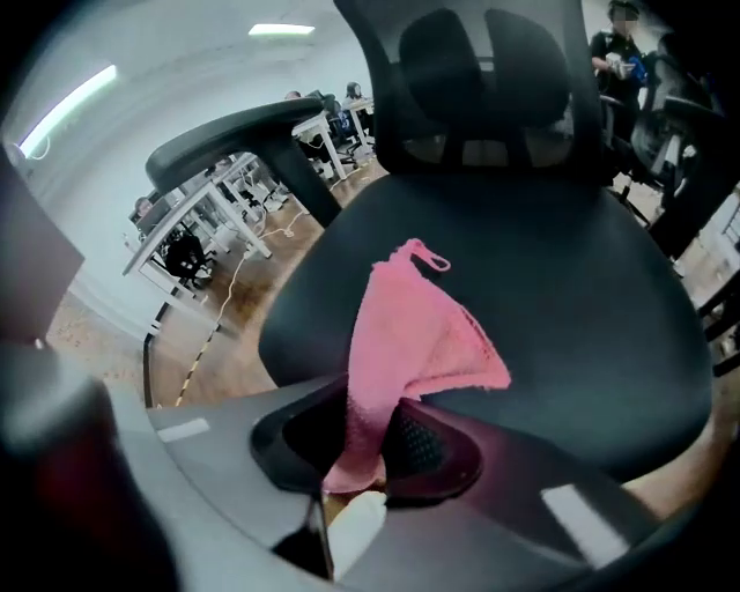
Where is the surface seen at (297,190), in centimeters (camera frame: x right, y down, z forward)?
(-10.3, -14.6, 21.5)

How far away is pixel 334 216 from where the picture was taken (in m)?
0.272

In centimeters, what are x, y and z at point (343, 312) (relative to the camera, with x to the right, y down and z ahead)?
(-2.4, 1.7, 15.2)

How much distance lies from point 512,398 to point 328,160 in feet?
8.458

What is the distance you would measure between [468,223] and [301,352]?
0.223 metres

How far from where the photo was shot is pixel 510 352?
0.317 ft

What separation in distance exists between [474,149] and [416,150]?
115 mm

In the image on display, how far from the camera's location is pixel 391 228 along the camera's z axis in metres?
0.206

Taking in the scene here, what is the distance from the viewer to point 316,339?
0.471 ft

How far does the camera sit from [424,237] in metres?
0.183

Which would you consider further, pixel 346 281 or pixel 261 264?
pixel 261 264

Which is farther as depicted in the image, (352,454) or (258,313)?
(258,313)

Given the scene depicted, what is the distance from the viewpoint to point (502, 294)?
0.397 ft

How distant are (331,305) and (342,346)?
4.2cm

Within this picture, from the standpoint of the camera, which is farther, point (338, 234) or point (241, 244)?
point (241, 244)

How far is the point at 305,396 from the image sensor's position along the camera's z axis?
0.064 m

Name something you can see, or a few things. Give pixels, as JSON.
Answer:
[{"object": "chair seat", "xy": [578, 289]}, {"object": "cloth", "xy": [415, 328]}]

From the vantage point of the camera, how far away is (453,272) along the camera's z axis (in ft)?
0.482
